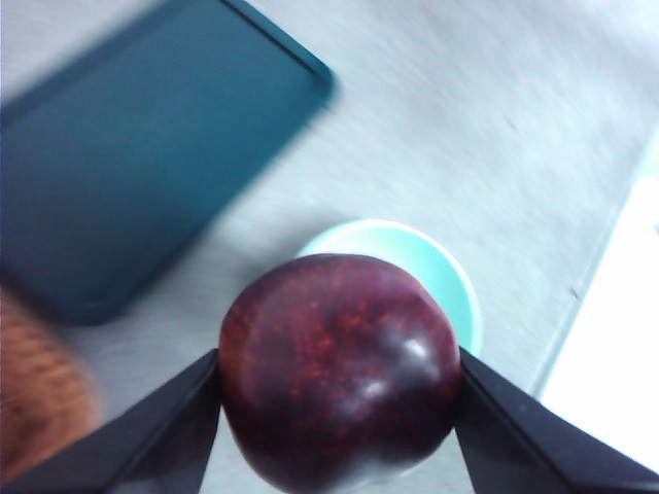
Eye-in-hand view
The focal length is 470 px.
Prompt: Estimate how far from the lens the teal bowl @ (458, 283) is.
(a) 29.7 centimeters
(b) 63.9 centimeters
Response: (a) 29.7 centimeters

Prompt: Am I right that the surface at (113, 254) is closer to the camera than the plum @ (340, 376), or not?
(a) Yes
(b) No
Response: (b) No

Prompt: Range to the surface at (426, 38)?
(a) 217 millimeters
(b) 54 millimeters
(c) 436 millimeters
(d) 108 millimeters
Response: (c) 436 millimeters

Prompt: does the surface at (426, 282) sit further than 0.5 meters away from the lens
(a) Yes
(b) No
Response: (b) No

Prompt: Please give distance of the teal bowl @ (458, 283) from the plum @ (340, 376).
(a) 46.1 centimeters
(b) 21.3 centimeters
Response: (b) 21.3 centimeters

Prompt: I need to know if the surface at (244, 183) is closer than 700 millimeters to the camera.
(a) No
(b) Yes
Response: (b) Yes

